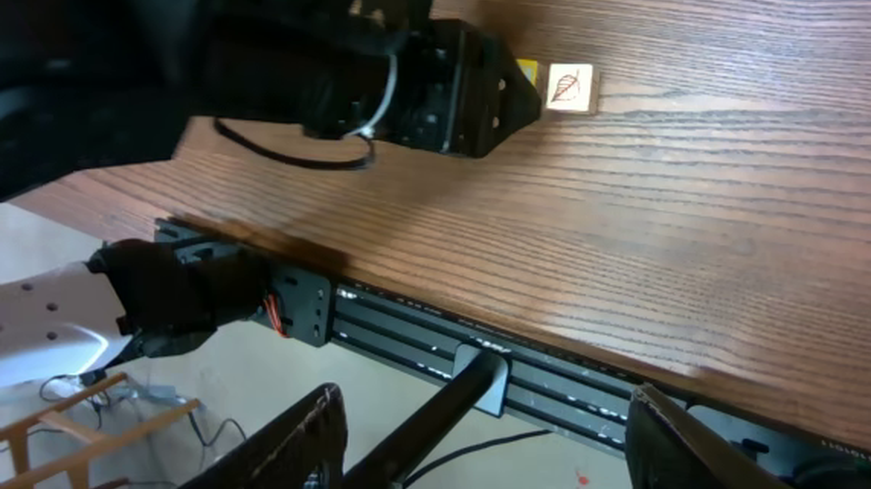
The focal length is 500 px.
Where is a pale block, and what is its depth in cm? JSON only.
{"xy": [571, 95], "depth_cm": 33.4}
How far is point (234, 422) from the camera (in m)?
1.757
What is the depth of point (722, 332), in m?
0.341
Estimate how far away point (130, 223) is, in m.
0.590
